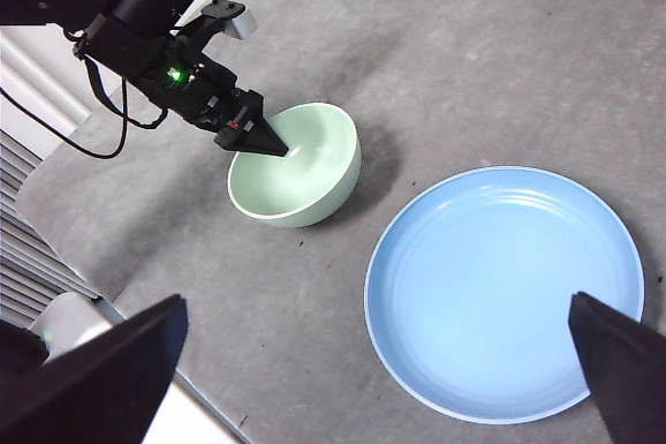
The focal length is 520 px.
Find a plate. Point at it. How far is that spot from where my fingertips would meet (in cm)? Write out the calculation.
Where the fingertips would meet: pixel (382, 310), depth ~ 12.3 cm
Plate: pixel (477, 268), depth ~ 40.8 cm
Ahead = object depth - fingertip depth = 40.8 - 12.3 = 28.5 cm
Right of the fingertips ~ 7.7 cm
Down from the fingertips ~ 3.5 cm
Total distance = sqrt(ahead**2 + right**2 + down**2) = sqrt(28.5**2 + 7.7**2 + 3.5**2) = 29.7 cm
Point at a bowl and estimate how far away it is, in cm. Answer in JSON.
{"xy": [295, 189], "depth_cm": 52.7}
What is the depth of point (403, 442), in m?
0.360
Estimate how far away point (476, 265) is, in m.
0.409
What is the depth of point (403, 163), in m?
0.502
